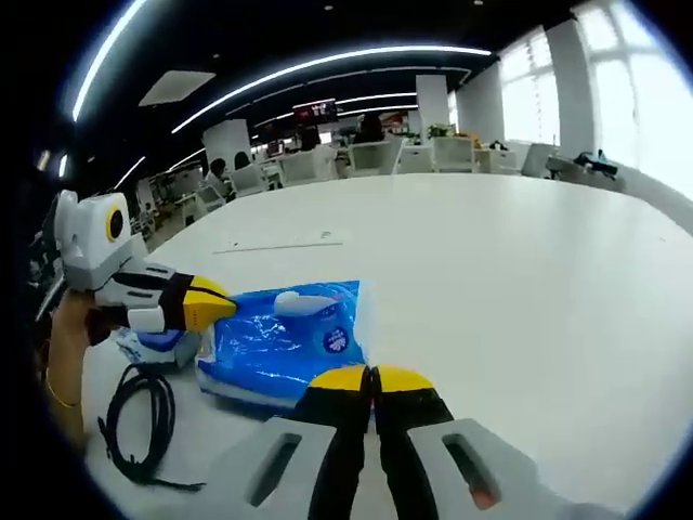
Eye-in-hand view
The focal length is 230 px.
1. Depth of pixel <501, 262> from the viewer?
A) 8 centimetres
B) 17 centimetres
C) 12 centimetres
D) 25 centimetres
D) 25 centimetres
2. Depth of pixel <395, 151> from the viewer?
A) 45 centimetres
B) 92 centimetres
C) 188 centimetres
B) 92 centimetres
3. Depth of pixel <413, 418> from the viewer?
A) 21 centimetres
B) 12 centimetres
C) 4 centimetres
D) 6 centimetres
D) 6 centimetres
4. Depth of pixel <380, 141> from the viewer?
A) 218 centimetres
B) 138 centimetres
A) 218 centimetres
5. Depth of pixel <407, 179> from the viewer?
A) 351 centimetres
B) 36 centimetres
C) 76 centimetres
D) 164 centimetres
C) 76 centimetres
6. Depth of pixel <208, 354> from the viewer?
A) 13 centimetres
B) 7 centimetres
A) 13 centimetres
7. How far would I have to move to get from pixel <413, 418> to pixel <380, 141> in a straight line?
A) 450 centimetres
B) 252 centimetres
B) 252 centimetres
